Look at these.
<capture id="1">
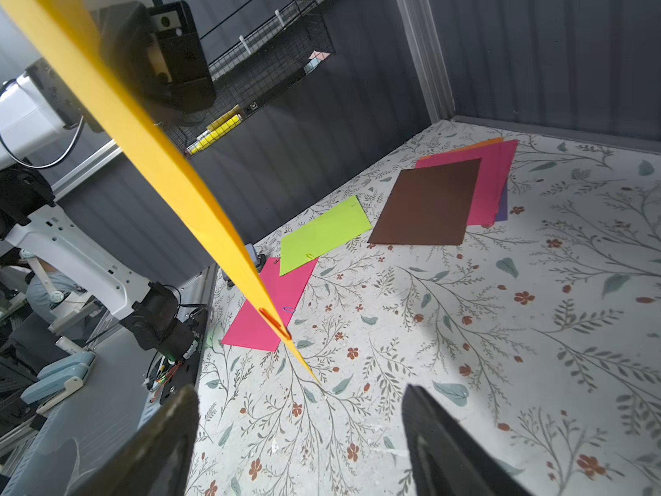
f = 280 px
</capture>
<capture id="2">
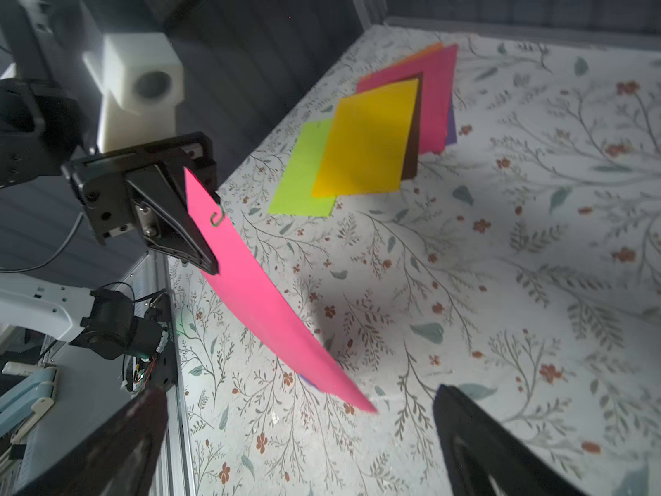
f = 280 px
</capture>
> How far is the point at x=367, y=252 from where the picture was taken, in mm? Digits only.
382
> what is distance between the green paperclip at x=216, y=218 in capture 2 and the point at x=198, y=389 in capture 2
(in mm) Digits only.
370
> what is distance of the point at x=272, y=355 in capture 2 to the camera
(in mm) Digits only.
382
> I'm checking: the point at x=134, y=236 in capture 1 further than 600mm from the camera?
Yes
